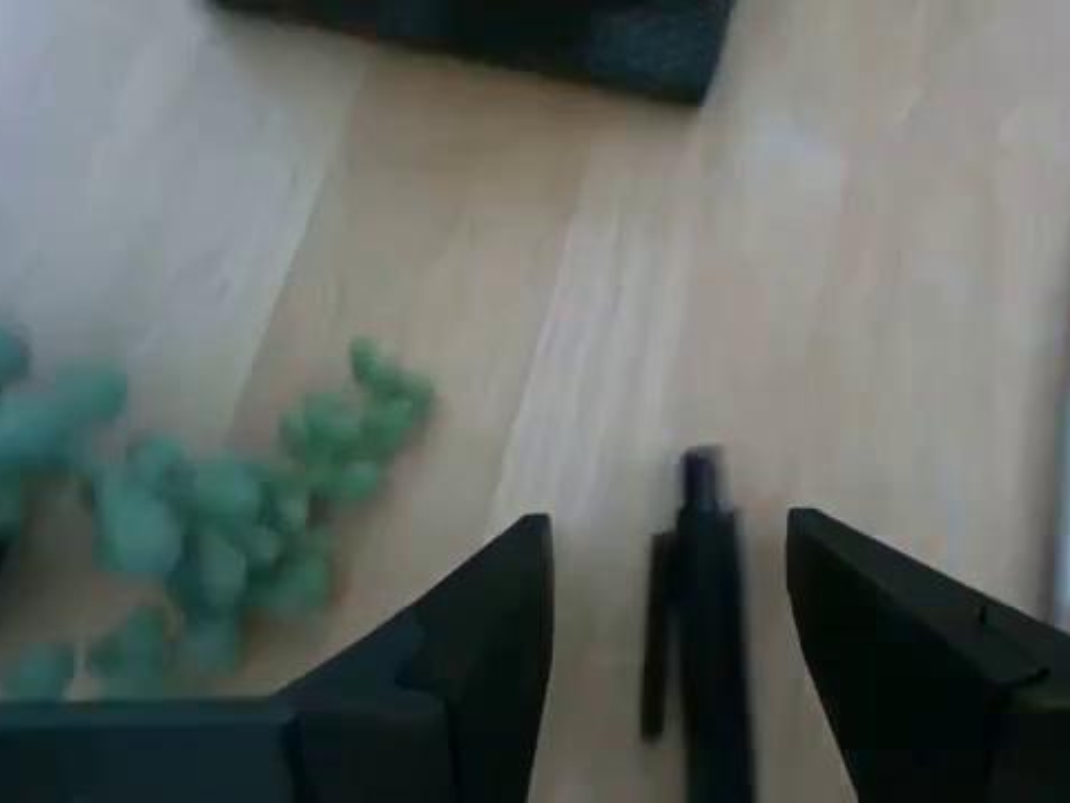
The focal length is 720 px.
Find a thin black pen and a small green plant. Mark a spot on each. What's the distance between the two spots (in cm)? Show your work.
Thin black pen: at (703, 614), depth ≈ 10.7 cm
Small green plant: at (215, 514), depth ≈ 10.3 cm
Difference in the image plane ≈ 7.2 cm
Depth difference = 10.7 − 10.3 = 0.4 cm
Distance = √(difference in the image plane² + depth difference²) = √(7.2² + 0.4²) = 7.2 cm
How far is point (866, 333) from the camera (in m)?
0.124
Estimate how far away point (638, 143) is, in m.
0.135
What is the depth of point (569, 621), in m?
0.112
